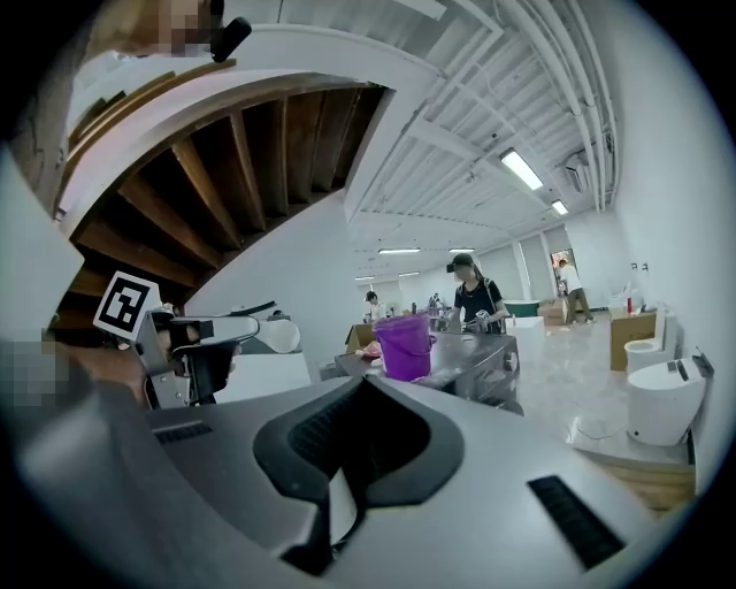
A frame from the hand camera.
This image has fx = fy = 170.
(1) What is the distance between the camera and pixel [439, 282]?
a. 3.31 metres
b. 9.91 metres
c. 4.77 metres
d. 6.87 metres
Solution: c.
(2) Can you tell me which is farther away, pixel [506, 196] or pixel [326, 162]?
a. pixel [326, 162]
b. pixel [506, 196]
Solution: b.
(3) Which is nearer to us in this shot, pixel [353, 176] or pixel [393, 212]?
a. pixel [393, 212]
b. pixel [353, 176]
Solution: b.
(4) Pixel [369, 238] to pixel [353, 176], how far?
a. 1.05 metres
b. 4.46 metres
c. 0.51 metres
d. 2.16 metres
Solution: d.
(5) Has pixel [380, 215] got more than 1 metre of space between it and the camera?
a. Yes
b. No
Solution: a.
